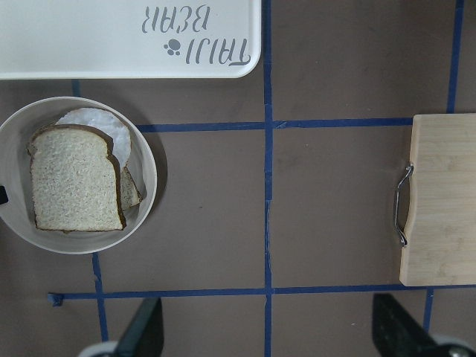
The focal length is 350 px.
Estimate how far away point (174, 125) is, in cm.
45.0
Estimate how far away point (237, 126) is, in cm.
45.1
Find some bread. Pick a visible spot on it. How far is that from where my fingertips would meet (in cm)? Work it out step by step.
Where the fingertips would meet: pixel (264, 303), depth: about 16.0 cm
Bread: pixel (75, 171), depth: about 41.8 cm
Ahead = object depth - fingertip depth = 41.8 - 16.0 = 25.8 cm
Right of the fingertips: about -21.0 cm
Down from the fingertips: about -6.6 cm
Distance = sqrt(ahead^2 + right^2 + down^2) = sqrt(25.8^2 + (-21.0)^2 + (-6.6)^2) = 33.9 cm
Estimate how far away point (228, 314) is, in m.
0.509
